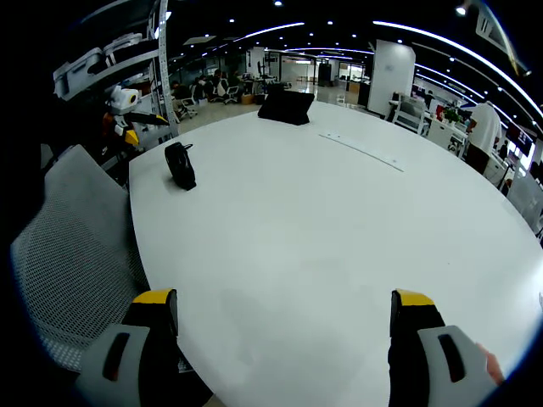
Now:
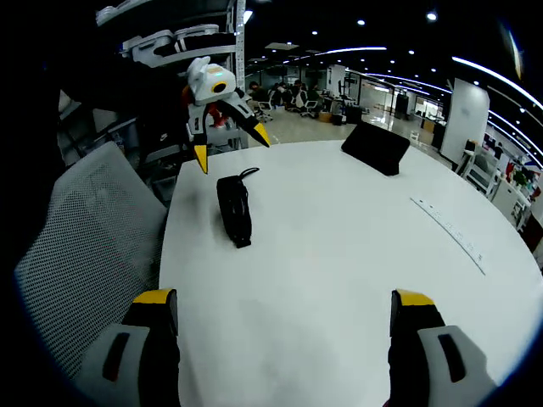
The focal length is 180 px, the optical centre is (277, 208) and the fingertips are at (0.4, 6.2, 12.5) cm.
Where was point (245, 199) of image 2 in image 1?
[187, 155]
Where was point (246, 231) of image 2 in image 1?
[191, 178]
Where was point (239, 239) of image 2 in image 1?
[187, 185]
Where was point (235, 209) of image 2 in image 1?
[180, 160]
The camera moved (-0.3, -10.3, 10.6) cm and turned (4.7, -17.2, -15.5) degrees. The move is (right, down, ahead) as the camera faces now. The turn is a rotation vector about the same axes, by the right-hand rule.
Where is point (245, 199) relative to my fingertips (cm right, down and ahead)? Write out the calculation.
In image 1: (187, 155)
Lens distortion: too large to triangulate
Estimated depth: about 27.7 cm
Right of the camera = (x - centre x) * depth / focal length = (245 - 277) * 27.7 / 180 = -4.9 cm
Down from the camera = (y - centre y) * depth / focal length = (199 - 208) * 27.7 / 180 = -1.4 cm
Offset = (right, down, depth) - fingertips = (-4.9, -1.4, 27.7) - (0.4, 6.2, 12.5) = (-5.3, -7.6, 15.2) cm
Would the fingertips close on that exact spot? no
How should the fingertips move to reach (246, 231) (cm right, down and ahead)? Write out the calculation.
In image 1: (191, 178)
Lens distortion: too large to triangulate
Estimated depth: about 28.0 cm
Right of the camera: about -5.0 cm
Down from the camera: about 3.7 cm
Offset = (right, down, depth) - fingertips = (-5.0, 3.7, 28.0) - (0.4, 6.2, 12.5) = (-5.4, -2.5, 15.5) cm
Would the fingertips close on that exact spot? no
